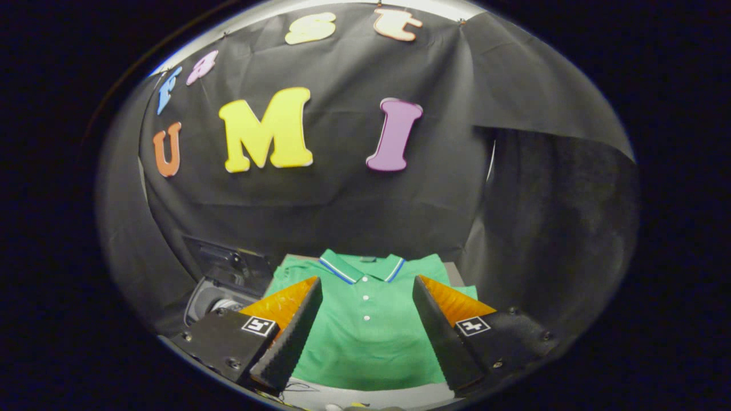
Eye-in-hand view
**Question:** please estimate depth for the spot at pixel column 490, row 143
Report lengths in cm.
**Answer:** 52.7

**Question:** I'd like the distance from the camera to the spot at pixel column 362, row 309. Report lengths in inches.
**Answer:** 9.1

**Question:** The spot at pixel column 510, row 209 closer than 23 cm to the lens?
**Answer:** no

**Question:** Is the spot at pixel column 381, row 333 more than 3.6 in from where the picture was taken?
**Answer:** yes

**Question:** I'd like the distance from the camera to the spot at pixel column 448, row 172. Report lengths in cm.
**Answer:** 59.5

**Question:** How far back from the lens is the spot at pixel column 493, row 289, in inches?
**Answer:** 19.8

